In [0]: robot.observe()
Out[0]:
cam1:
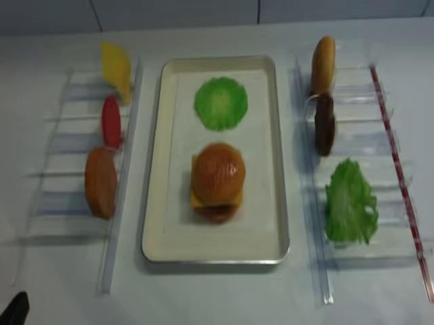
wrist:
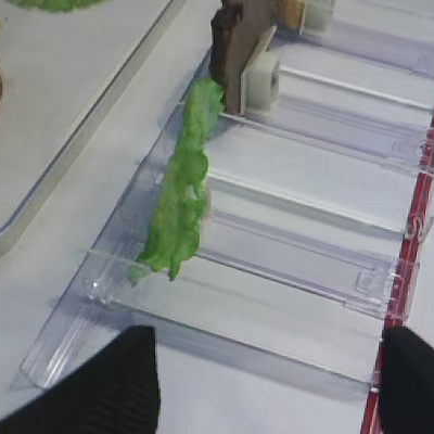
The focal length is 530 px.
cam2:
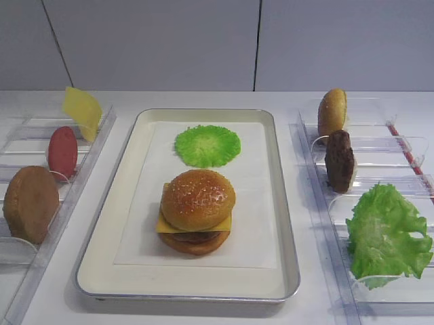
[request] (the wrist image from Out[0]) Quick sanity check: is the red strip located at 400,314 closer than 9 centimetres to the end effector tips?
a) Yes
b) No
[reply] b
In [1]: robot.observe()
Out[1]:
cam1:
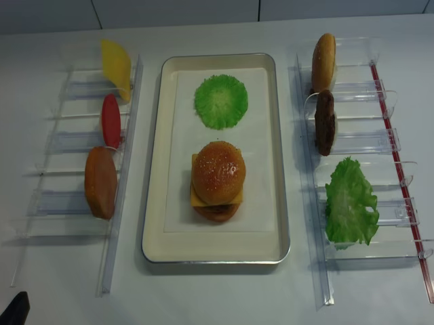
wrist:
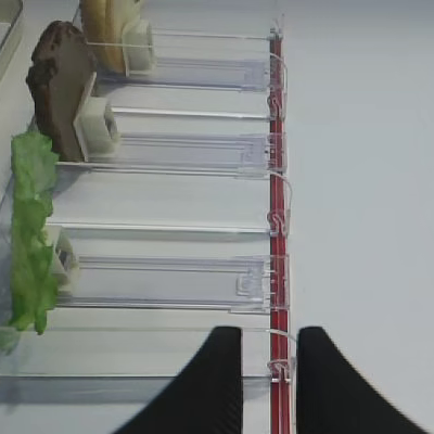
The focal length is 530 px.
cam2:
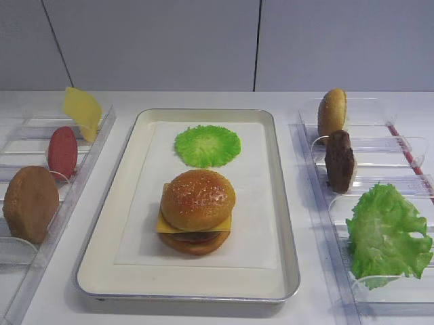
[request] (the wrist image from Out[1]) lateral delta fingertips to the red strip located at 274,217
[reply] 0.3 centimetres right
